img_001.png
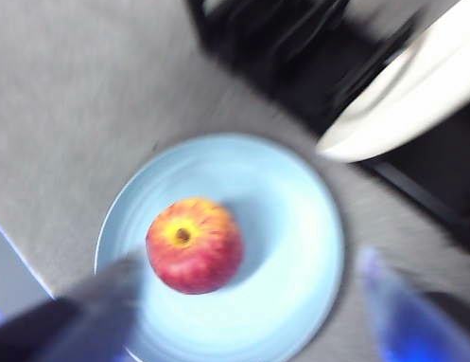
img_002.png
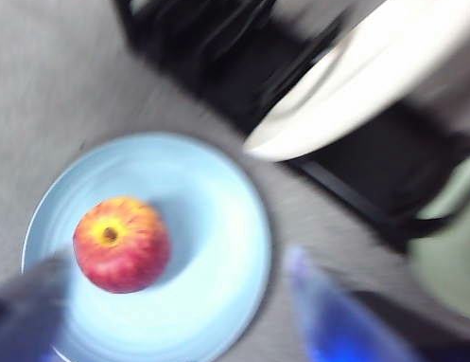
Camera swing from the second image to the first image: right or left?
left
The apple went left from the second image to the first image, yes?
no
